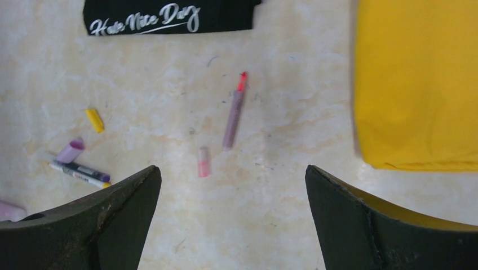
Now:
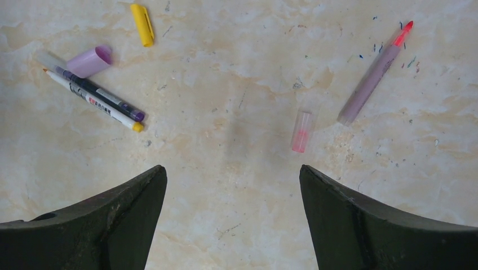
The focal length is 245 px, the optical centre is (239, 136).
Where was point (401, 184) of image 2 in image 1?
[279, 182]
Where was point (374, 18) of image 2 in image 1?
[224, 75]
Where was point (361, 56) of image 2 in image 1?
[224, 102]
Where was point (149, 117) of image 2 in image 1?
[112, 177]
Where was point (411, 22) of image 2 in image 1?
[245, 72]
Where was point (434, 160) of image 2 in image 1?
[295, 158]
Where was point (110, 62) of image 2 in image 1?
[83, 147]
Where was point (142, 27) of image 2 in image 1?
[94, 121]
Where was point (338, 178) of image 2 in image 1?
[238, 188]
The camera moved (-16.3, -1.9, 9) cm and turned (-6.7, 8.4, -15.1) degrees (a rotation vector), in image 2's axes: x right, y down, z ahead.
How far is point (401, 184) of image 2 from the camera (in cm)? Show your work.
Same point in image 1: (279, 182)
Lens distortion: small
Corrected for the turn = (279, 182) rotated by (6.7, -8.4, 15.1) degrees = (233, 157)
Shift in x = 233 − 401 = -168 px
Pixels from centre = 233 − 239 = -6 px
Depth = (focal length × move right − pixels from centre × move ahead) / shift = (245 × (-16.3) − (-6) × 9) / (-168) = (-3993.5 − (-54)) / (-168) = -3939.5 / (-168) = 23.4 cm
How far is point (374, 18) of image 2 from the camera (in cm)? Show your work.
Same point in image 1: (224, 75)
Lens distortion: small
Corrected for the turn = (224, 75) rotated by (6.7, -8.4, 15.1) degrees = (208, 36)
Shift in x = 208 − 374 = -166 px
Pixels from centre = 208 − 239 = -31 px
Depth = (focal length × move right − pixels from centre × move ahead) / shift = (245 × (-16.3) − (-31) × 9) / (-166) = (-3993.5 − (-279)) / (-166) = -3714.5 / (-166) = 22.4 cm
